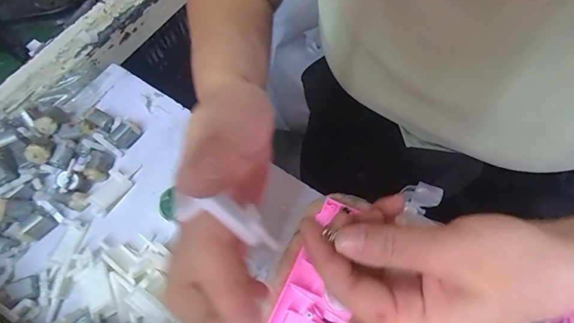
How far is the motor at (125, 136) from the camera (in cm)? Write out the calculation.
Edge pixels: (113, 144), (135, 122)
True size ~ 3.1 cm
Size in pixels = sqrt((135 - 113)**2 + (144 - 122)**2) = 31 px
Focal length ~ 350 px
Depth = focal length * true size / size in pixels = 350 * 3.1 / 31 = 35.0 cm
